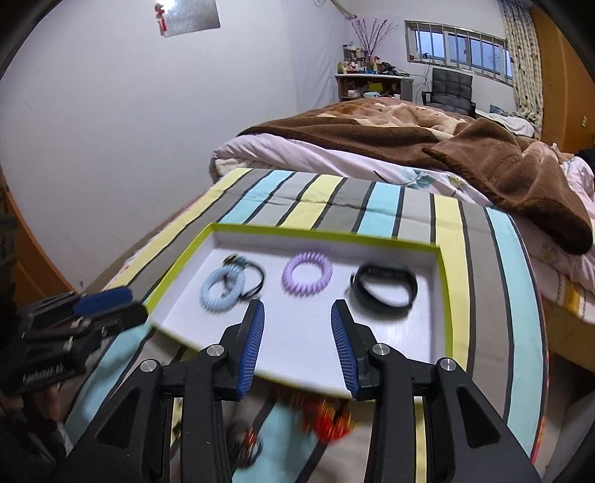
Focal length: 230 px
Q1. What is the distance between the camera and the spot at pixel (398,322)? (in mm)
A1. Roughly 184 millimeters.

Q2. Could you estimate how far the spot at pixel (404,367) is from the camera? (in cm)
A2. Somewhere near 6.4 centimeters.

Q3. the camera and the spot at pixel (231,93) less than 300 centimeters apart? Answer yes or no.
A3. Yes.

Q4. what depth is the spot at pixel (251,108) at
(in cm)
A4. Roughly 134.8 centimeters from the viewpoint.

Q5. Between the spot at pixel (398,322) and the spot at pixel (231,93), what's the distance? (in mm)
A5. They're about 1545 millimeters apart.

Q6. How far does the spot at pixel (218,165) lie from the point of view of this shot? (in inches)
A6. Depth: 27.3 inches.

